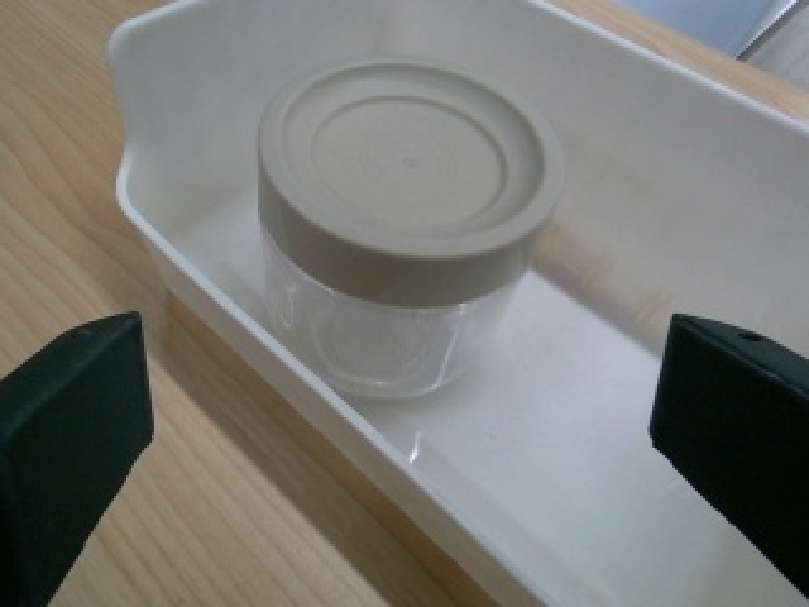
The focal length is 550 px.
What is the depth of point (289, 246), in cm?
13.4
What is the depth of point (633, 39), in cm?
35.7
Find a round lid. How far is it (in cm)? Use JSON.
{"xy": [413, 170], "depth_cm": 14.4}
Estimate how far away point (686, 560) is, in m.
0.173
